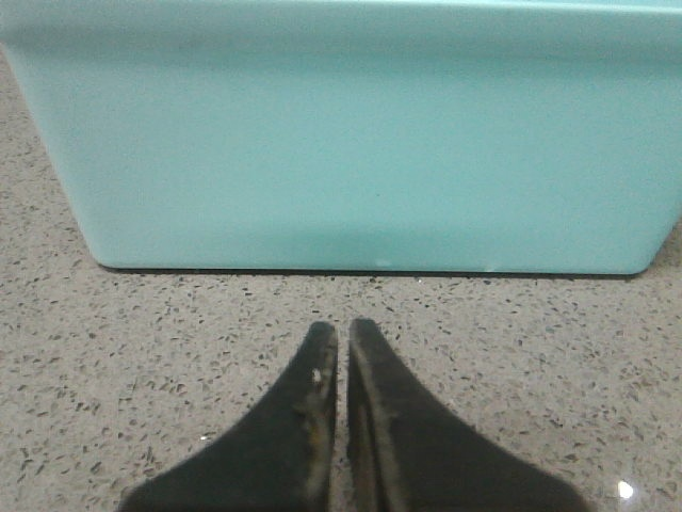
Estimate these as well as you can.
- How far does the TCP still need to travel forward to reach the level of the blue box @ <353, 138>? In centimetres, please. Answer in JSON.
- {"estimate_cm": 7.1}
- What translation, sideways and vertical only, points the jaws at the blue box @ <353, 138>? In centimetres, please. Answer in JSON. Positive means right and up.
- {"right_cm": 0.5, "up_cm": 4.2}
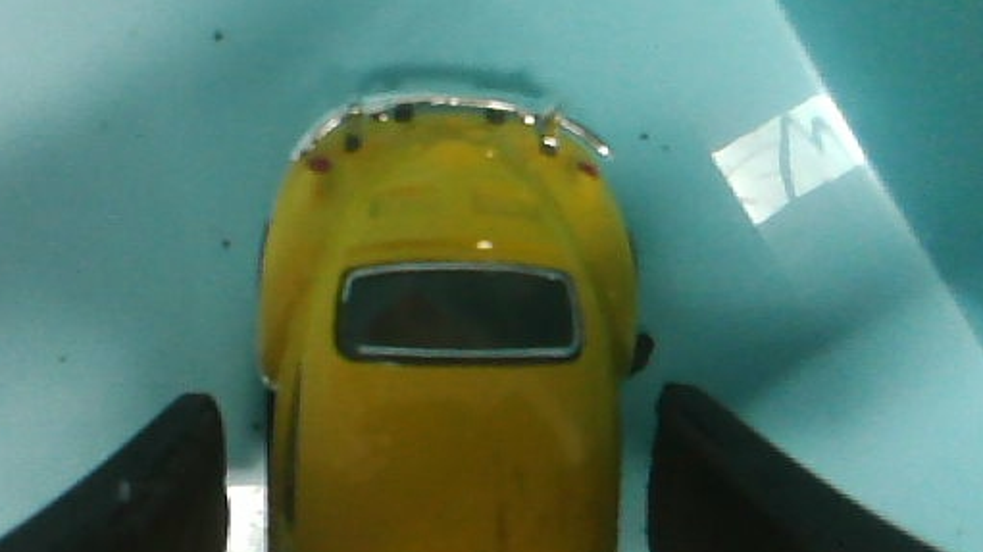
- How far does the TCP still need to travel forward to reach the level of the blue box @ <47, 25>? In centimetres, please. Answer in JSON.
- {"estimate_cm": 2.4}
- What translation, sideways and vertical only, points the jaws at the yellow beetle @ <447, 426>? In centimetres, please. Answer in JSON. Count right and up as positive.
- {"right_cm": 0.2, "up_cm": 2.0}
